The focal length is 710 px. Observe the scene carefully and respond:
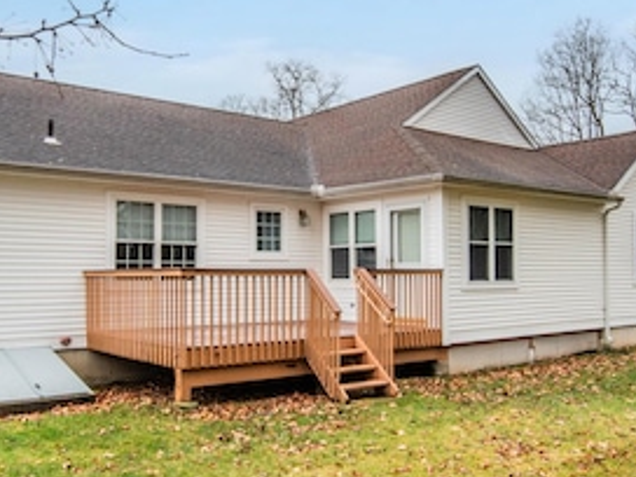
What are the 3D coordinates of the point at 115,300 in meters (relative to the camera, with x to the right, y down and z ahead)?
(-2.99, 0.90, 10.36)

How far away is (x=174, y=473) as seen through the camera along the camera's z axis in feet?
20.8

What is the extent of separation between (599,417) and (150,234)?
7.21 m

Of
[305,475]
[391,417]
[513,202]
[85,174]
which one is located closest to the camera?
[305,475]

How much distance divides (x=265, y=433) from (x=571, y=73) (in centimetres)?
2849

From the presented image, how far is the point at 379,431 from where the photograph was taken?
7936 mm

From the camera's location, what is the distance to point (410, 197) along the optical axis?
474 inches

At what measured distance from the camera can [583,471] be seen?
660 centimetres

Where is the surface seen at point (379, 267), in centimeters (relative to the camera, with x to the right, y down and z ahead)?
(105, 49, 1237)

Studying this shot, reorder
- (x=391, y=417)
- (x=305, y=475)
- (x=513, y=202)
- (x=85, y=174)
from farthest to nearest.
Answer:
(x=513, y=202), (x=85, y=174), (x=391, y=417), (x=305, y=475)

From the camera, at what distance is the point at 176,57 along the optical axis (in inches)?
104

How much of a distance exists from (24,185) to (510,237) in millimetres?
8245

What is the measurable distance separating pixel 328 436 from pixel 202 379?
2293 millimetres

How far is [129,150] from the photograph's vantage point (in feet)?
39.3

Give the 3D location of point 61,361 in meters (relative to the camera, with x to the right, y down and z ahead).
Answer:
(-3.80, 1.81, 10.44)

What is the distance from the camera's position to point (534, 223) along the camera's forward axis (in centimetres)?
1337

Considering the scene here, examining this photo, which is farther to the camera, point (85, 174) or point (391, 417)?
point (85, 174)

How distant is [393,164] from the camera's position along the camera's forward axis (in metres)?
12.4

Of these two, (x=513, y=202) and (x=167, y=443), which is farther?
(x=513, y=202)

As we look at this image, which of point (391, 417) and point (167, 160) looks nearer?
point (391, 417)

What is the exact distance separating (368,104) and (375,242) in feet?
14.2

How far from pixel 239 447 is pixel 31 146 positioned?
20.2ft

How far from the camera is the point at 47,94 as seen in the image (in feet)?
41.5
